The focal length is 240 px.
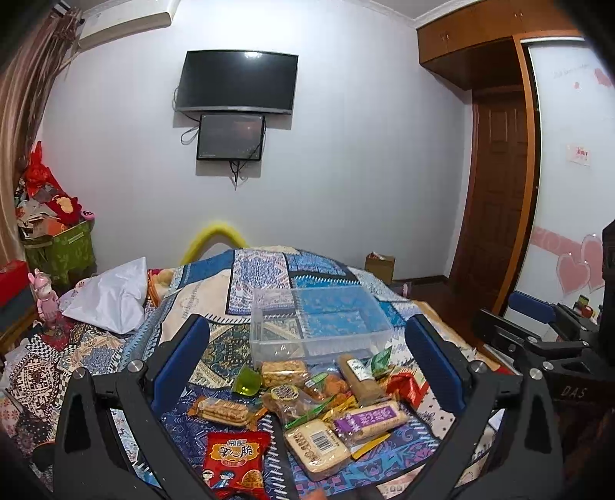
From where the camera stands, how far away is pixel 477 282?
5.674ft

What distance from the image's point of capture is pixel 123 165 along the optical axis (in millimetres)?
1103

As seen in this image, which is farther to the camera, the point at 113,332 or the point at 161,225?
the point at 161,225

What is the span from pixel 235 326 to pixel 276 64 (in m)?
1.442

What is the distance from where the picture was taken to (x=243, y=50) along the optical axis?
102.5 centimetres

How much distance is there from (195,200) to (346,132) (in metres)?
1.086

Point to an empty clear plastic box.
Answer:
(319,323)

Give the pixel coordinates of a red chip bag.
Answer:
(235, 462)

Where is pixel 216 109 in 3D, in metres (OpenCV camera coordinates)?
(-0.528, -0.803, 1.126)

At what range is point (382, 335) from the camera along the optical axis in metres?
0.387

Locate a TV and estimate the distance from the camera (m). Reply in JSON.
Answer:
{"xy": [236, 81], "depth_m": 1.093}

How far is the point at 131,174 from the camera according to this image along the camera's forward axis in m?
1.142

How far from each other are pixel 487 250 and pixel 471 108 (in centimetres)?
137.6

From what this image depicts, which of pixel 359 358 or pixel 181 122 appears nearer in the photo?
pixel 359 358

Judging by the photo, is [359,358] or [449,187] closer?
[359,358]

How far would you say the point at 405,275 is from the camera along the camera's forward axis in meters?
2.004

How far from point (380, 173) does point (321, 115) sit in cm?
59.9

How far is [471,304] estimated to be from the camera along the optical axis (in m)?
1.759

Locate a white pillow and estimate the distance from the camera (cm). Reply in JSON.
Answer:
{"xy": [108, 296], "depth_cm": 63.9}

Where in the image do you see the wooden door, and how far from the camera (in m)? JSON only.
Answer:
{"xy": [496, 200], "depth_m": 1.509}

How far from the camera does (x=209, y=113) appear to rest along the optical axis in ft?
3.700

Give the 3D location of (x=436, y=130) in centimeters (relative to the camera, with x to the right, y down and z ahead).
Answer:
(109.6, -100.8, 163.1)

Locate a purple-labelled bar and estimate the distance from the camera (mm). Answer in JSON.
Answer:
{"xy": [370, 417], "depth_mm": 232}
